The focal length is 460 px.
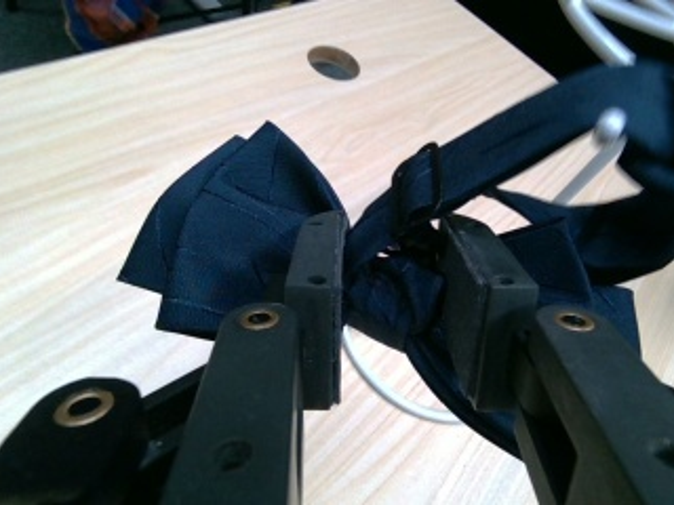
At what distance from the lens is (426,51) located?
480 mm

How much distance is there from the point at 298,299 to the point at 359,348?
0.198 m

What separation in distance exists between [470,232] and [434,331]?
2.4 cm

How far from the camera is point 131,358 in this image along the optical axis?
23.7 cm

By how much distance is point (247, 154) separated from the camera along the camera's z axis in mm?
126

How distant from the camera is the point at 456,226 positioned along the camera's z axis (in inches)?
4.00

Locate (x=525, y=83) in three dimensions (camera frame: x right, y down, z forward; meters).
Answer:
(0.212, -0.191, 0.502)

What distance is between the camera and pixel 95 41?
94.7 cm

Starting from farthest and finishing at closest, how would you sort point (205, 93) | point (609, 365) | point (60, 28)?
point (60, 28), point (205, 93), point (609, 365)

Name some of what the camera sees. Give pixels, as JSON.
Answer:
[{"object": "dark navy bow tie", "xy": [230, 247]}]

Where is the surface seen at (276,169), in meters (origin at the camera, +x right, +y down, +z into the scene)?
(-0.016, -0.023, 0.128)

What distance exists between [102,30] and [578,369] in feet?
3.477

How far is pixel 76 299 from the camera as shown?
9.68 inches

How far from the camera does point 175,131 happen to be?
328 mm

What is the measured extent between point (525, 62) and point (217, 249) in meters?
0.536

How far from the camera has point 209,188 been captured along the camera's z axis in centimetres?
11.8

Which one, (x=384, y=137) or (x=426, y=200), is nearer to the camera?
(x=426, y=200)

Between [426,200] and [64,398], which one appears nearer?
[64,398]
